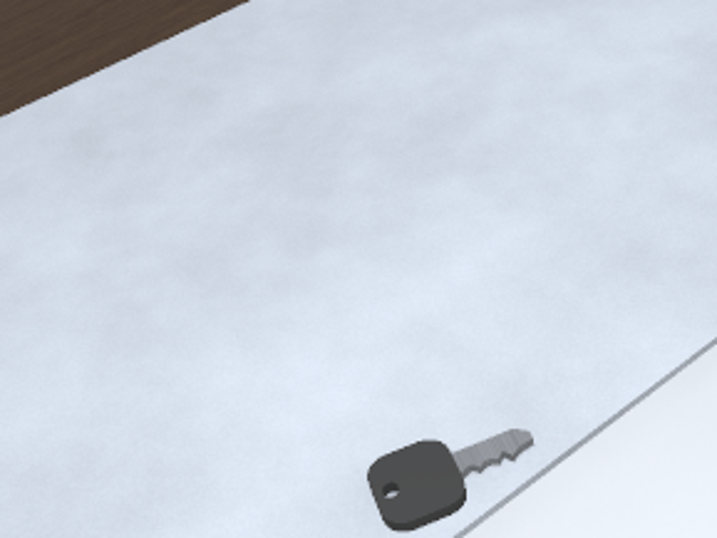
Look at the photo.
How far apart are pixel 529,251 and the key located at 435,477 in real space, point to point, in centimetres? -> Around 8.1 centimetres.
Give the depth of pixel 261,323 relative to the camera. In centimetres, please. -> Around 29.7 centimetres.
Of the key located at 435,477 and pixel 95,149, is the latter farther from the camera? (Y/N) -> Y.
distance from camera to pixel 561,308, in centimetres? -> Around 27.7 centimetres.
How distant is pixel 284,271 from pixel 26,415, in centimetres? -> Around 7.9 centimetres.
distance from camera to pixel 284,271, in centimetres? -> Around 31.1 centimetres.
